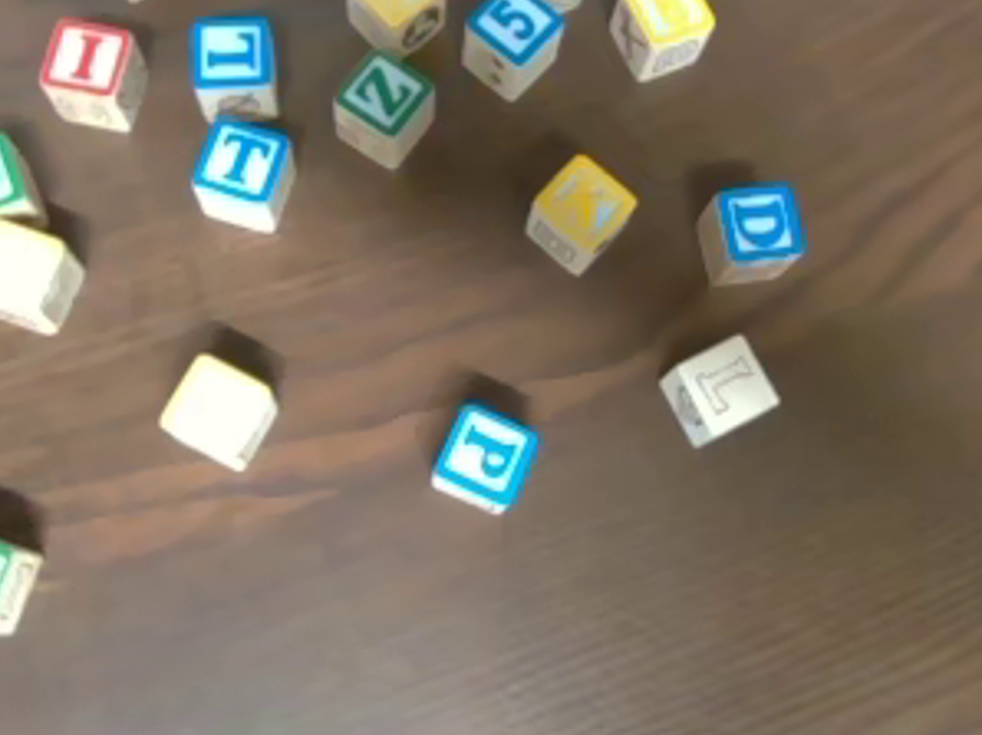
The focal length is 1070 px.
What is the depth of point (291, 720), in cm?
39.0
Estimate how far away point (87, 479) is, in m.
0.404
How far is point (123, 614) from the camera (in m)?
0.394
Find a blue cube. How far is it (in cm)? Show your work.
Location: (486, 456)
Endpoints: (445, 442), (524, 476)
Apparent span = sqrt((524 - 445)^2 + (476 - 442)^2) = 86 px
True span: about 3.1 cm
Distance = focal length * true span / apparent span = 1070 * 3.1 / 86 = 38.6 cm
